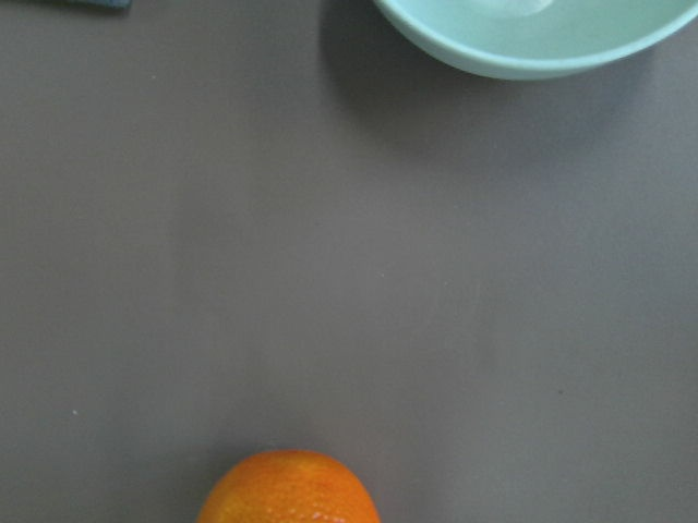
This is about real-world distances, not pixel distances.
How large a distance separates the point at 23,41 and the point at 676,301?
0.306m

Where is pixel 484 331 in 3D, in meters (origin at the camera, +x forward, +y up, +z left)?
(0.214, -0.031, -0.057)

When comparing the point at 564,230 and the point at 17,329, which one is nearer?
the point at 564,230

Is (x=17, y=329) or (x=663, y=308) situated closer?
(x=663, y=308)

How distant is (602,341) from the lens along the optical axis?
210 millimetres

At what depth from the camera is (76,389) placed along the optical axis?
229mm

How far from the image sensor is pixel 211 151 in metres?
0.222

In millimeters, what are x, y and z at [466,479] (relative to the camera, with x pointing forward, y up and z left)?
(215, -94, -49)

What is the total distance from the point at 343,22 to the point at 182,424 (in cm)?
19.0

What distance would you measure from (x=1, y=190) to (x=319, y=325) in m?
0.158

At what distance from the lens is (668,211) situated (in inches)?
8.14

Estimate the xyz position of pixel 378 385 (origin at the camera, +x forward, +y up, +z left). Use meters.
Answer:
(0.218, -0.054, -0.012)

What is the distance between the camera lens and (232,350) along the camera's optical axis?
8.76 inches

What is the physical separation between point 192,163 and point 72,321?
91 mm

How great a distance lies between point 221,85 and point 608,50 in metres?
0.151

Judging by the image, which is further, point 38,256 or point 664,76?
point 38,256

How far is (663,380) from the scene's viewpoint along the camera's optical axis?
20.8 cm

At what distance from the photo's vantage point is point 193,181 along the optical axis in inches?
8.76

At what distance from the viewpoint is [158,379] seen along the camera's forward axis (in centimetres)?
22.6

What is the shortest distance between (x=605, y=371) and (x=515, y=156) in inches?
3.83

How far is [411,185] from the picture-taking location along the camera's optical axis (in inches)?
8.46
